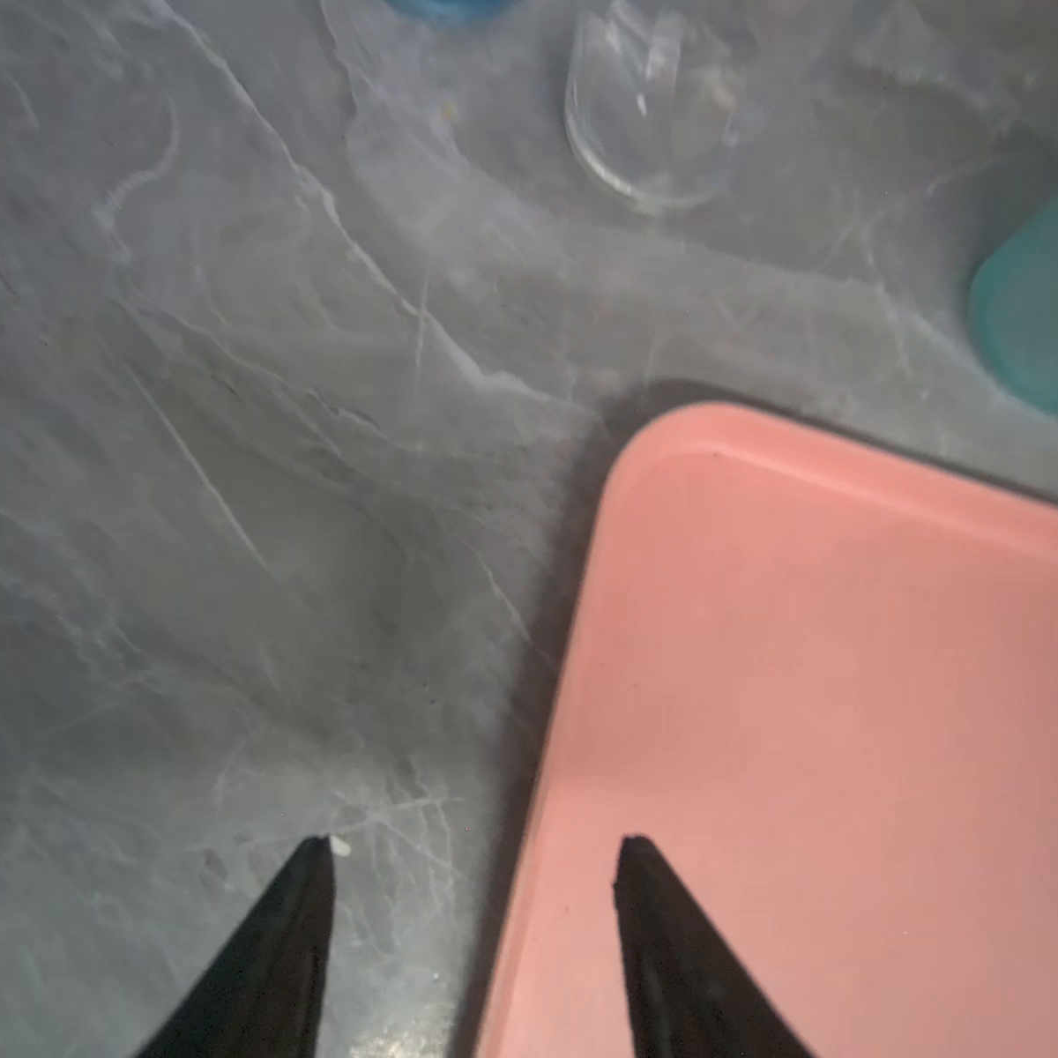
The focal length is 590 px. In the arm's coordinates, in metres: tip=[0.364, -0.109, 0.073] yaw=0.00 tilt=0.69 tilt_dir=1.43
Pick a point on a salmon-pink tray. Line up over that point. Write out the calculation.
Salmon-pink tray: at (975, 740)
Going straight down, the gripper lands at: (461, 792)
Gap right in the image ≈ 0.146 m
Gap up in the image ≈ 0.011 m
Image right, in the arm's axes = (cos(yaw), sin(yaw)) = (cos(0.00), sin(0.00)) = (1.000, 0.000)
Image up, in the arm's axes = (-sin(yaw), cos(yaw)) = (0.000, 1.000)
Move = gap right × image right + gap up × image up = 0.146 × (1.000, 0.000) + 0.011 × (0.000, 1.000) = (0.146, 0.011) m
New position = tip + move = (0.364, -0.109) + (0.146, 0.011) = (0.510, -0.098) m
Length of the move = √(0.146² + 0.011²) = 0.146 m
Lined up before moving (within 0.02 m)? 0.146 ≥ 0.02, so no
